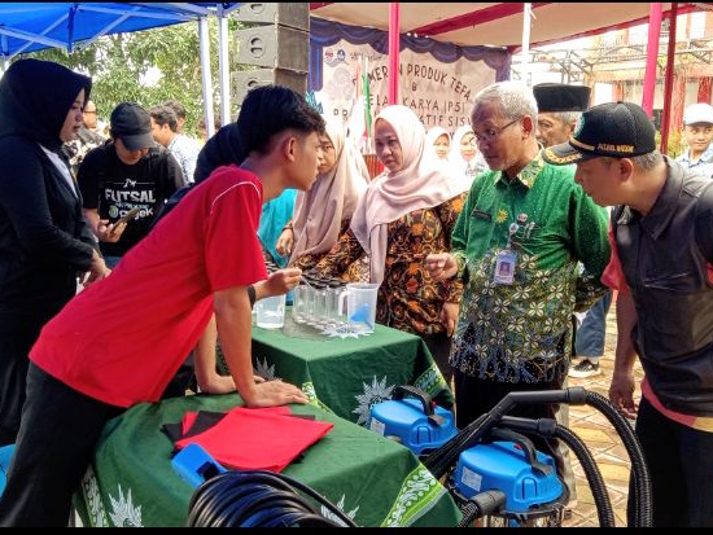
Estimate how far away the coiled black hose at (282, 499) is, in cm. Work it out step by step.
Edges: (187, 521), (352, 521)
Physical size ≈ 21.2 cm
Size in the image = 352 - 187 = 165 px
Focal length ≈ 640 px
Depth = focal length × physical size / size in the image = 640 × 21.2 / 165 = 82.2 cm
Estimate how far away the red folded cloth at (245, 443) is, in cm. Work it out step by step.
Edges: (176, 446), (333, 425)
Physical size ≈ 35.8 cm
Size in the image = √((333 - 176)² + (446 - 425)²) = 158 px
Depth = focal length × physical size / size in the image = 640 × 35.8 / 158 = 145.0 cm
